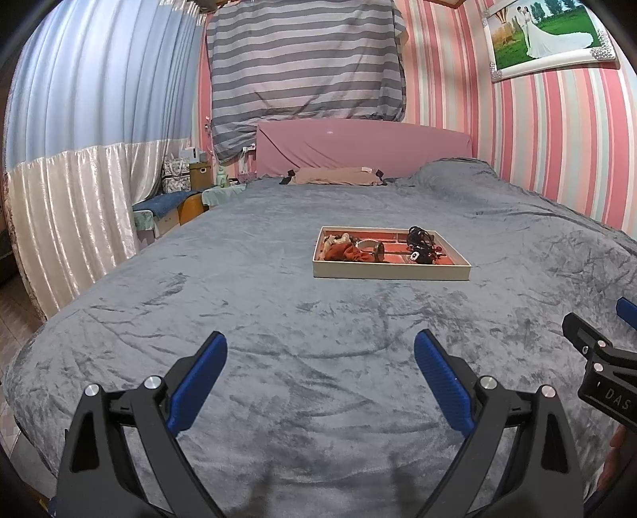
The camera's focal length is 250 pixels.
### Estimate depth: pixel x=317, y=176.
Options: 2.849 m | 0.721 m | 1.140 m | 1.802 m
1.802 m

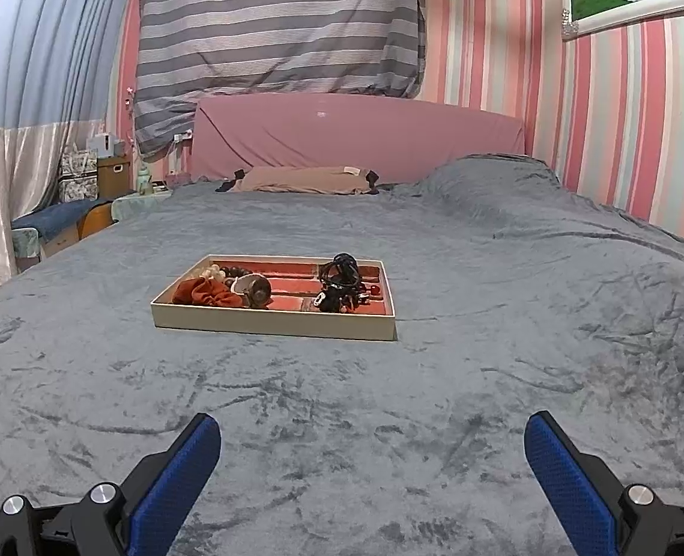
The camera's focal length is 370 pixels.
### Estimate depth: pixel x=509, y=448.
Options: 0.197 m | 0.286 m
0.286 m

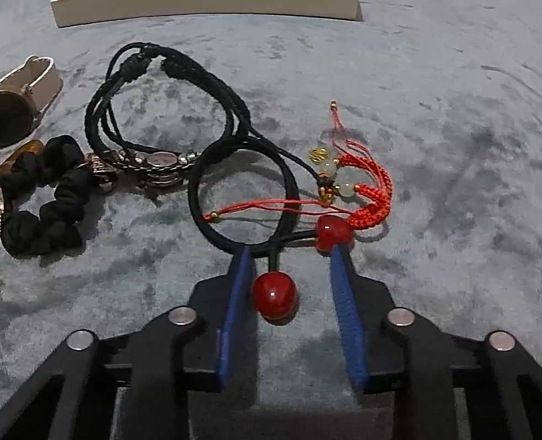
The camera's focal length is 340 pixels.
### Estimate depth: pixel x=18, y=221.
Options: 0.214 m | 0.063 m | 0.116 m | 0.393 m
0.116 m

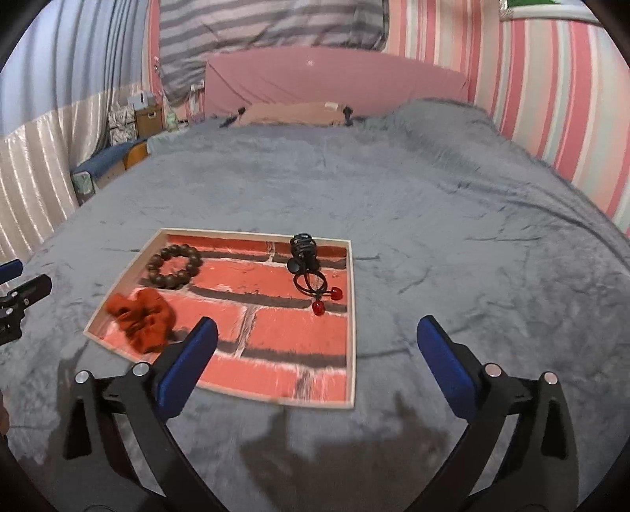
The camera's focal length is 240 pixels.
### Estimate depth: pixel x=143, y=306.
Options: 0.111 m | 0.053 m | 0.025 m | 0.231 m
0.231 m

